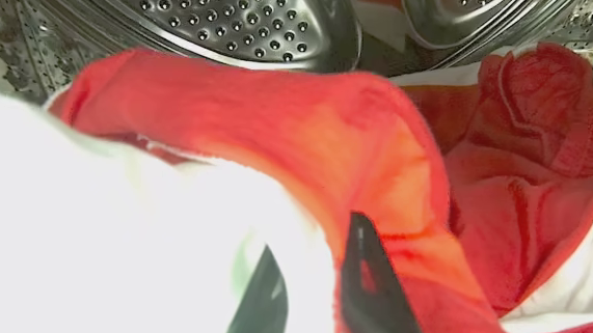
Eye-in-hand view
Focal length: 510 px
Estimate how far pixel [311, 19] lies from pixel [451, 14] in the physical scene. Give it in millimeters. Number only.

120

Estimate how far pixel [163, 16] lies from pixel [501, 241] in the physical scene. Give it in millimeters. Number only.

341

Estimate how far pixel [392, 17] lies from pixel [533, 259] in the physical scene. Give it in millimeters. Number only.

279

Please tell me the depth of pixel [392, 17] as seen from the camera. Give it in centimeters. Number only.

42.0

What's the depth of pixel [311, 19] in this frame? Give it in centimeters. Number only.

43.0

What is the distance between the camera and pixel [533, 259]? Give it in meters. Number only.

0.193

